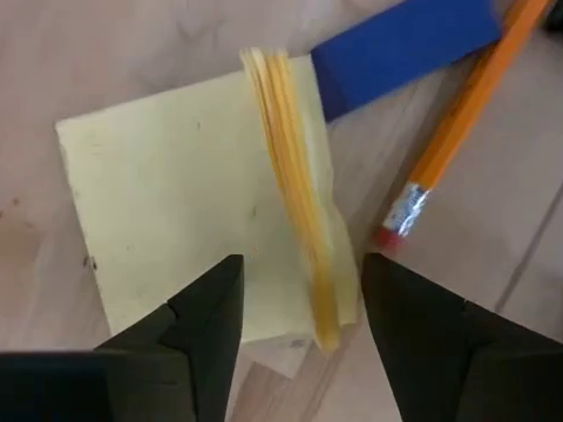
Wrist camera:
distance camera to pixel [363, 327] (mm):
113
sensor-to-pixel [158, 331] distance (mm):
63
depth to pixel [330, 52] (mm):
100
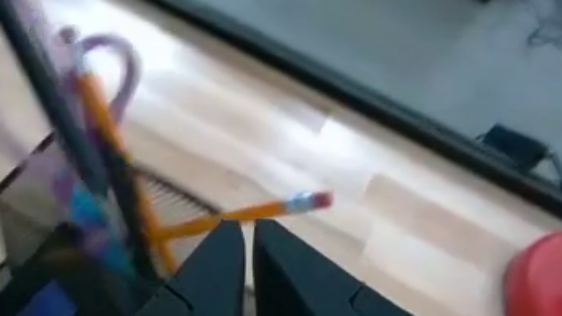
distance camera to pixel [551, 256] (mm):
406
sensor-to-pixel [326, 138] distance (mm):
452
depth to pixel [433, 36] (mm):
2511
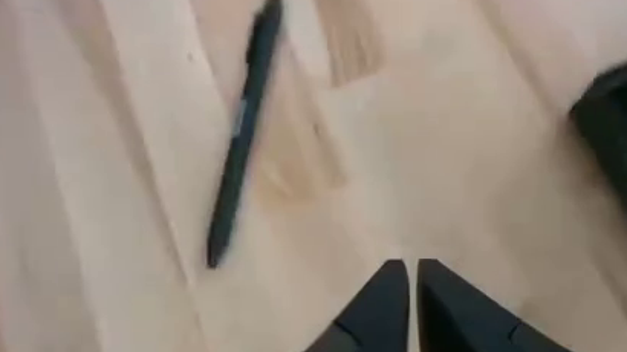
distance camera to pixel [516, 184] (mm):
219
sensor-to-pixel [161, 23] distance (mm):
279
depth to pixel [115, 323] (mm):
237
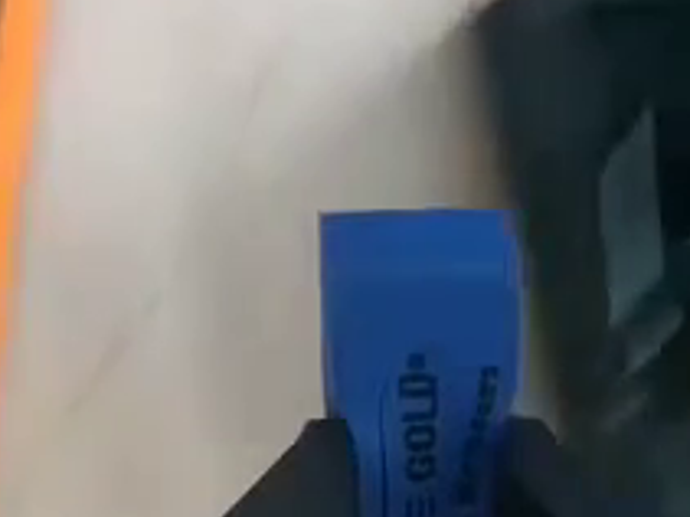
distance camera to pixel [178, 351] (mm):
171
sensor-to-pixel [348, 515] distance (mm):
83
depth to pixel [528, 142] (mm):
178
